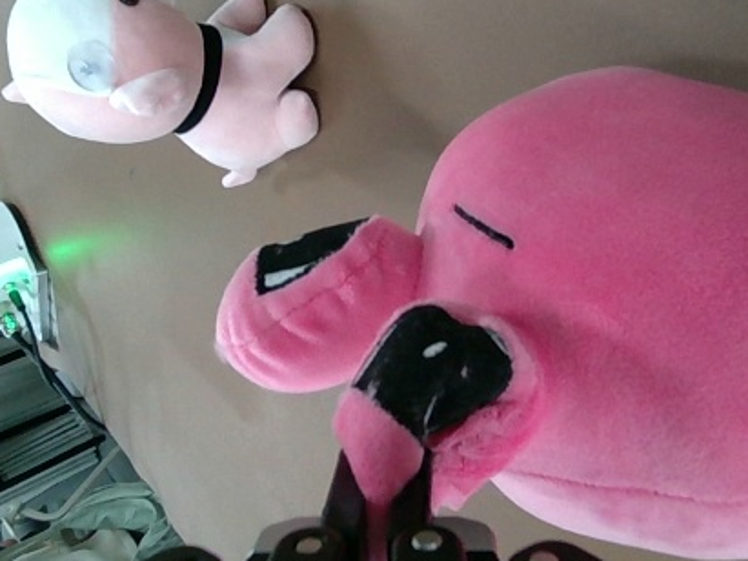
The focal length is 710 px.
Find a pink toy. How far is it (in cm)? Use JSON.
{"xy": [679, 312], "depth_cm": 18.8}
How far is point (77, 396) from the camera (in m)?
1.151
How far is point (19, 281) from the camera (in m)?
1.035
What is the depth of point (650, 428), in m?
0.183
